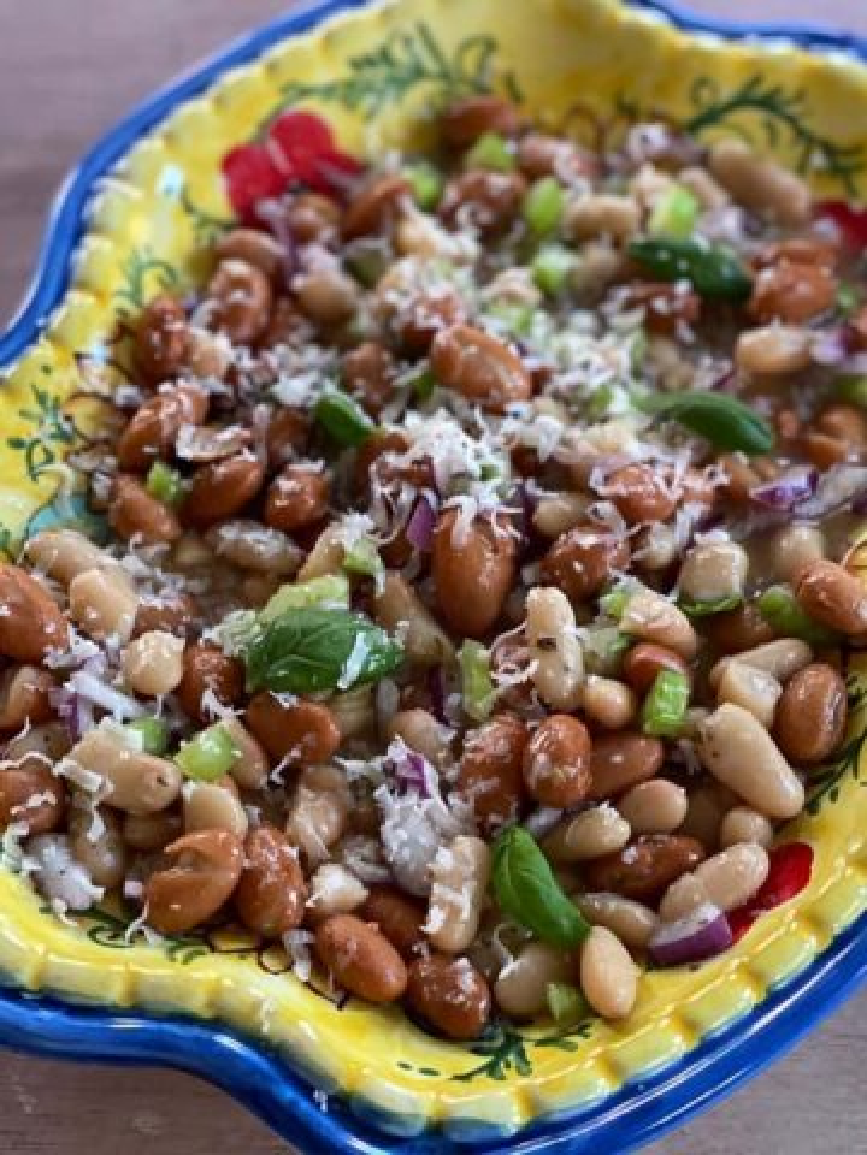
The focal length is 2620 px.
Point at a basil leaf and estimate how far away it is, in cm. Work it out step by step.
Location: (319, 653)
Opposite edges: (244, 655), (400, 648)
Apparent size = sqrt((400 - 244)**2 + (655 - 648)**2) = 156 px
Real size ~ 2.0 cm
Distance = focal length * real size / apparent size = 2620 * 2.0 / 156 = 33.6 cm
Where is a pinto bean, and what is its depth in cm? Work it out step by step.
Location: (470, 571)
Opposite edges: (458, 511), (475, 636)
Apparent size = sqrt((475 - 458)**2 + (636 - 511)**2) = 126 px
Real size ~ 1.6 cm
Distance = focal length * real size / apparent size = 2620 * 1.6 / 126 = 33.3 cm
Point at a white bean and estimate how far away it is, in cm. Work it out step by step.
Location: (750, 761)
Opposite edges: (709, 718), (795, 814)
Apparent size = sqrt((795 - 709)**2 + (814 - 718)**2) = 129 px
Real size ~ 1.6 cm
Distance = focal length * real size / apparent size = 2620 * 1.6 / 129 = 32.5 cm
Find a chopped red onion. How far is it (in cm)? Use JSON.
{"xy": [692, 937], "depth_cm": 31.1}
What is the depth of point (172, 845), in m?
0.317
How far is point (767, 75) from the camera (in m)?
0.403
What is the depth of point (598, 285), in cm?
39.1
